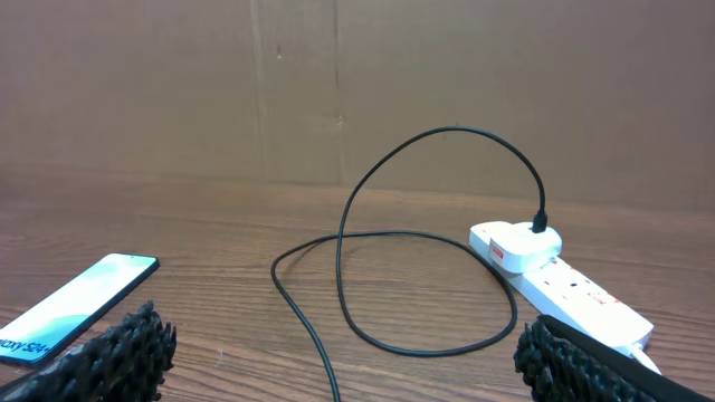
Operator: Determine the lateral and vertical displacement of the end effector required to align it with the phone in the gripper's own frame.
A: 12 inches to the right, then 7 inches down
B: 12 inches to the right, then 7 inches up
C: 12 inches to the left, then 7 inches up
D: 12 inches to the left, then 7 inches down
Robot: D
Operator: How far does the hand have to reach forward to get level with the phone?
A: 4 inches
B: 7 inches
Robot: B
